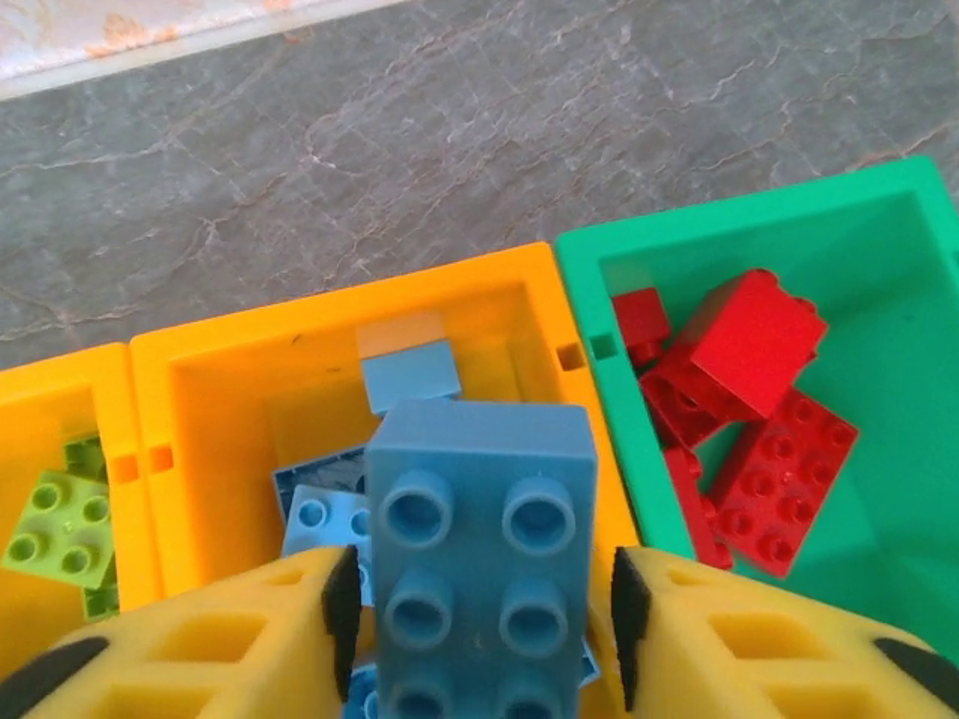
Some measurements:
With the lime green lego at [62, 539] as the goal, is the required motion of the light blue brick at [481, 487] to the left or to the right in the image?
left

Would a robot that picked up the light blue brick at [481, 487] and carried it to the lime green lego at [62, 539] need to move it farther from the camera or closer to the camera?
farther

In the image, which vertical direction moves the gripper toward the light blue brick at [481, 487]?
up

